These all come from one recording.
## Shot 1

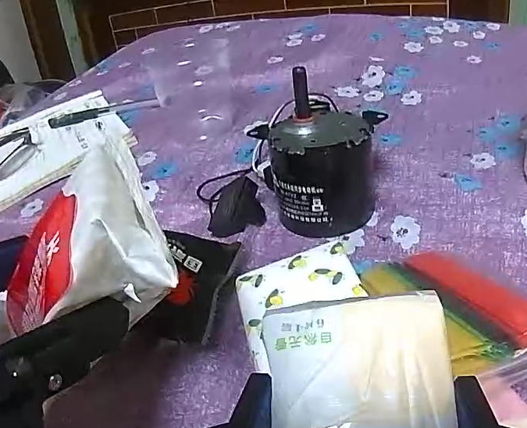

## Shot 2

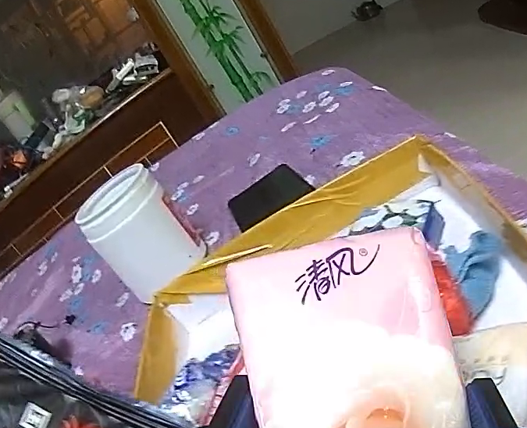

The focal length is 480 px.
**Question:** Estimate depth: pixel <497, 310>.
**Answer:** 209 mm from the camera.

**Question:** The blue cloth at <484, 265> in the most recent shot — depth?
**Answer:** It's roughly 215 mm from the lens.

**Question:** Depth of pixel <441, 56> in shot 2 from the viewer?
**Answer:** That's 2574 mm.

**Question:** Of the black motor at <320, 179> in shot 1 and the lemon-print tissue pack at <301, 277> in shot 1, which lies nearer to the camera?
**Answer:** The lemon-print tissue pack is nearer the lens.

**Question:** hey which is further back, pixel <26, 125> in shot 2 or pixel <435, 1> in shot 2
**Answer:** Pixel <435, 1> in shot 2 is deeper.

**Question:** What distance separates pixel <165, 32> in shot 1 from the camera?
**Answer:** 725 mm or so.

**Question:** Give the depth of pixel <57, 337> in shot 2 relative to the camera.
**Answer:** Roughly 493 mm from the viewpoint.

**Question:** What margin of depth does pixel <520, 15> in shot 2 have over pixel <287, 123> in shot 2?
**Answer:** Just about 1788 mm.

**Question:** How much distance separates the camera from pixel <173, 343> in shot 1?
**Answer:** Somewhere near 214 mm.

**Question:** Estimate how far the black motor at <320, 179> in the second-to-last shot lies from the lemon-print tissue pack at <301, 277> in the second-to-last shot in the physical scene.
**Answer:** ~64 mm

